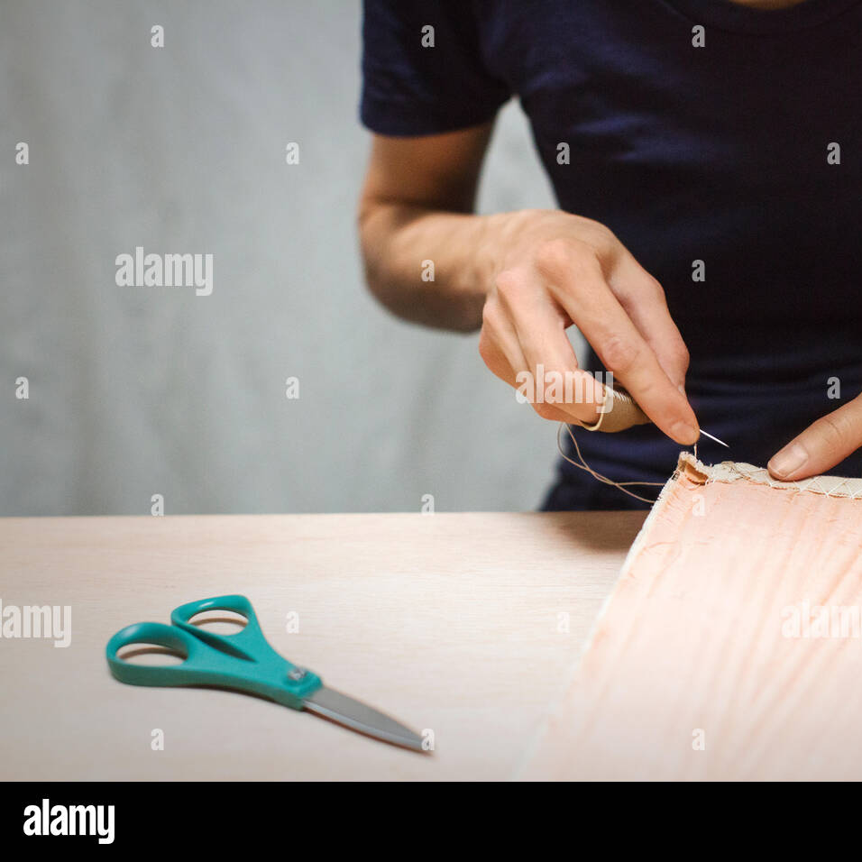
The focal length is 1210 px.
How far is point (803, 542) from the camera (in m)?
0.786
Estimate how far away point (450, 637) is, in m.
0.745
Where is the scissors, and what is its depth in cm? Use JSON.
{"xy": [243, 669], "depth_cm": 69.5}
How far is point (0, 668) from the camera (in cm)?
72.3
